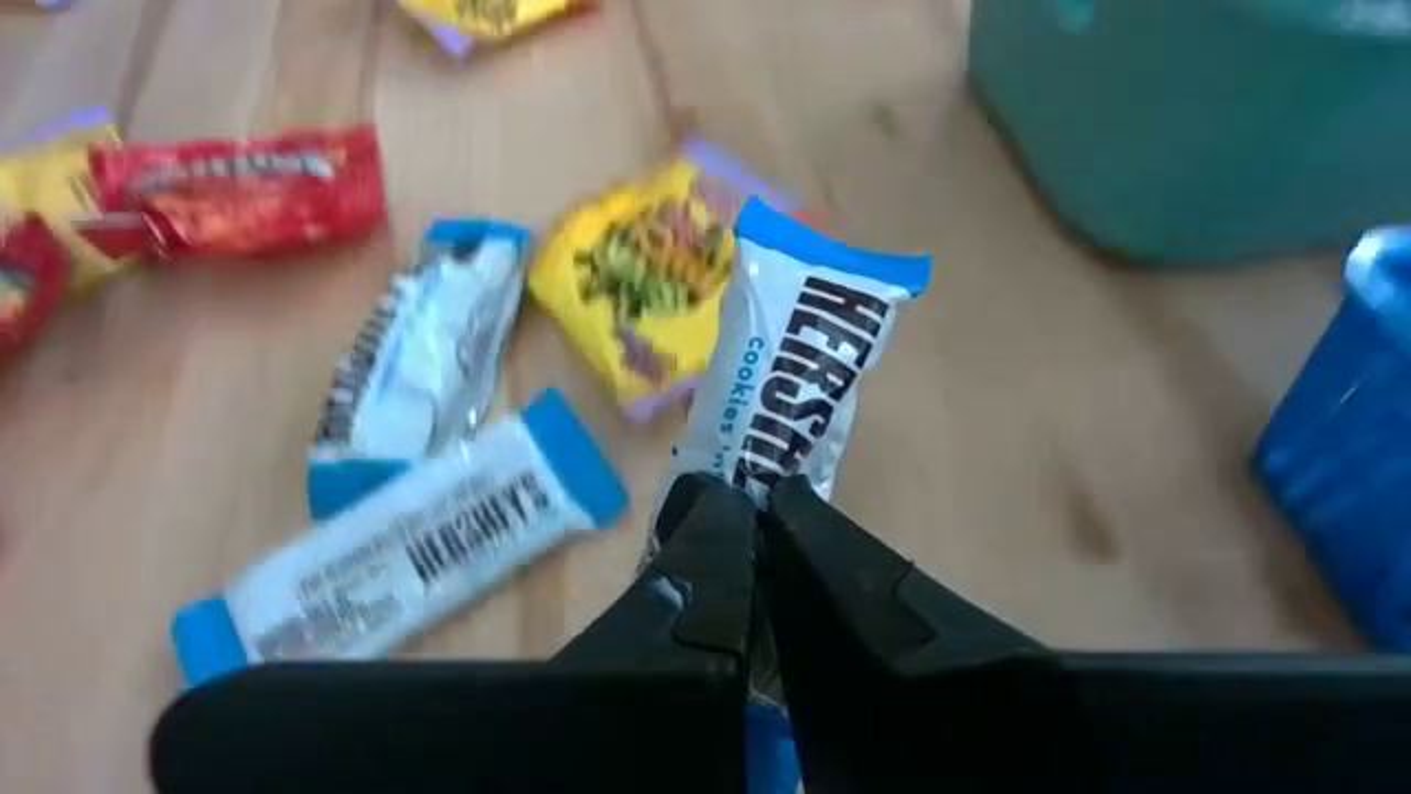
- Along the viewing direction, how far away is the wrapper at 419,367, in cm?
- The wrapper at 419,367 is at a depth of 16.7cm.
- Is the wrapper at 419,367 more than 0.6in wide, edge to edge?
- yes
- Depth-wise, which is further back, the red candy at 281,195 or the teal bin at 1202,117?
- Of the red candy at 281,195 and the teal bin at 1202,117, the camera is farther from the red candy.
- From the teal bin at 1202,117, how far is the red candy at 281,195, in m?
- The teal bin at 1202,117 and the red candy at 281,195 sit about 0.236m from each other.
